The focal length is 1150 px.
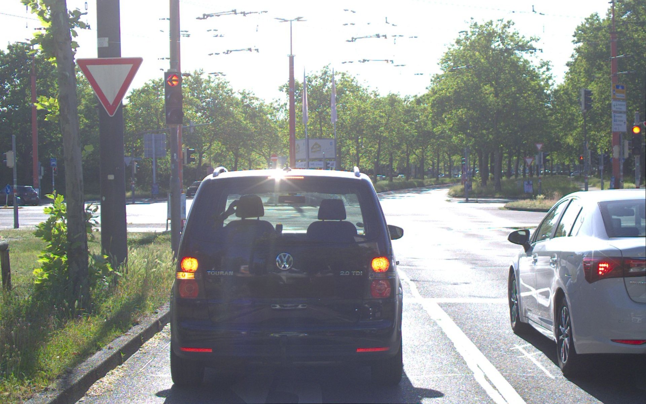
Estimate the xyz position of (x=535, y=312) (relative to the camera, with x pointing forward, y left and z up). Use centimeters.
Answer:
(1115, -207, -110)

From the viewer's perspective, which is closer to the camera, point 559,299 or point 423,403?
point 423,403

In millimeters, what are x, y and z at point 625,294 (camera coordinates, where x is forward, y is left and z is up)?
(8234, -2178, -687)

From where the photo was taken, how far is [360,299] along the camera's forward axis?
801 cm

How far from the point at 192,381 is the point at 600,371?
10.1ft

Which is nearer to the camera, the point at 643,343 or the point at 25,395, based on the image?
the point at 25,395

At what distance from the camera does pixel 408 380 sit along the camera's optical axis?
28.2 feet

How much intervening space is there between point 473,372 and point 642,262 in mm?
1796

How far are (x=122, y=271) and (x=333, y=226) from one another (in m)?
6.04

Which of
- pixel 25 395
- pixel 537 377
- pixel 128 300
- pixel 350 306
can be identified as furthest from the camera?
pixel 128 300

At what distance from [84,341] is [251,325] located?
2.37m

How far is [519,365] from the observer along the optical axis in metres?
9.69

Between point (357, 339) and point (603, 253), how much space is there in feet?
8.70

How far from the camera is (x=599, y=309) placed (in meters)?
8.36

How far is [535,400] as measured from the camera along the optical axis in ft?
26.7

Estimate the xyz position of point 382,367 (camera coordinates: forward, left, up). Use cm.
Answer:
(807, -43, -118)

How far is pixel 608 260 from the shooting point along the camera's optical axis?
329 inches

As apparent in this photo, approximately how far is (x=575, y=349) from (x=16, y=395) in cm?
425

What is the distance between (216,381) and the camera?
332 inches

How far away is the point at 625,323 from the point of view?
818cm

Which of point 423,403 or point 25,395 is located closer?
point 25,395

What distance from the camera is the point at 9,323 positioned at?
10.7 meters

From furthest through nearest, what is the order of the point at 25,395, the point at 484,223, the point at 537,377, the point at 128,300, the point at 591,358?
the point at 484,223 > the point at 128,300 > the point at 537,377 > the point at 591,358 > the point at 25,395
